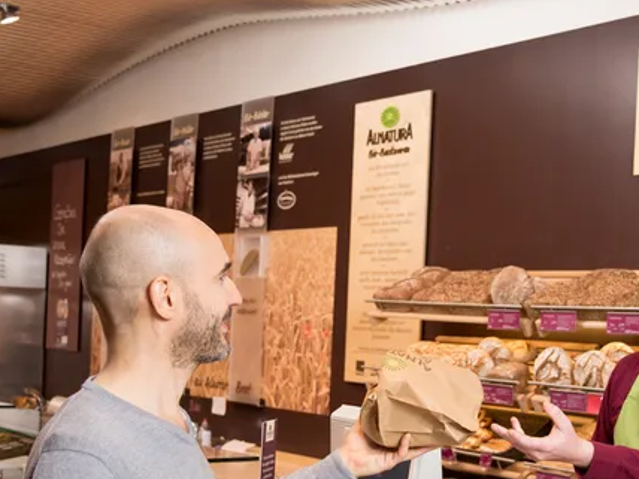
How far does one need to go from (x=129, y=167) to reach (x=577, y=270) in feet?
13.8

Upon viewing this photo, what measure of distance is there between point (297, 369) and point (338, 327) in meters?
0.43

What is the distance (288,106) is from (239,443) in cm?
252

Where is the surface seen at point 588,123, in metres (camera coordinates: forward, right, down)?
(4.24, 1.13, -0.49)

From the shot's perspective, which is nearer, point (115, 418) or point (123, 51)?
point (115, 418)

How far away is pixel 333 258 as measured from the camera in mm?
5583

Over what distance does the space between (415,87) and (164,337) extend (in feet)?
12.6

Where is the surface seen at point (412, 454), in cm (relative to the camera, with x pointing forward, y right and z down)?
(177, 16, 38)

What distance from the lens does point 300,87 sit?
19.7 feet

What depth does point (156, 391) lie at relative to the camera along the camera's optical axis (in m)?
1.50

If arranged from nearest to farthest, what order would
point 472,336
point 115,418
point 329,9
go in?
point 115,418, point 472,336, point 329,9

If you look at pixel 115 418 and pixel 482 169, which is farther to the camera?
pixel 482 169

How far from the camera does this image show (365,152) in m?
5.40

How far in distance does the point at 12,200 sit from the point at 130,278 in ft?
28.3

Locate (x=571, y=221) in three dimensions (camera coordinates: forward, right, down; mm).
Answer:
(4264, 1066, -79)

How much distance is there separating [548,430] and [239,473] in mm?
1169

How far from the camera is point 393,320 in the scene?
5087mm

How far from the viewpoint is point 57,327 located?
341 inches

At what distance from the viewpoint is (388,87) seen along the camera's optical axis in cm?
533

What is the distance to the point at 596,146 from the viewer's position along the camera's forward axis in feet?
13.7

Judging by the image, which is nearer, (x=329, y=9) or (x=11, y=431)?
(x=11, y=431)

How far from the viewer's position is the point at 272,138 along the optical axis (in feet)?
20.1

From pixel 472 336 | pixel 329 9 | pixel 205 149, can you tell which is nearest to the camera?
pixel 472 336
